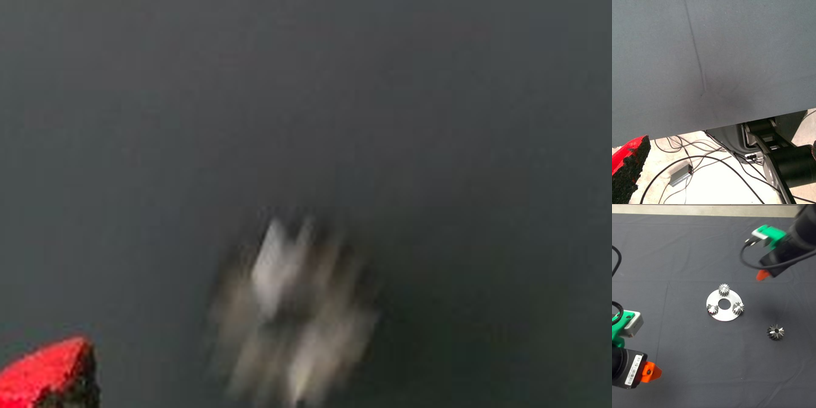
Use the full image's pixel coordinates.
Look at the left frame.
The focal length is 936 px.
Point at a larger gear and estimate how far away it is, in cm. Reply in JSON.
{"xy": [295, 314], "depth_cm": 29.4}
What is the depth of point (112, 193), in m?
0.287
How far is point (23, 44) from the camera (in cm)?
28.1
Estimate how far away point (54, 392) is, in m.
0.083
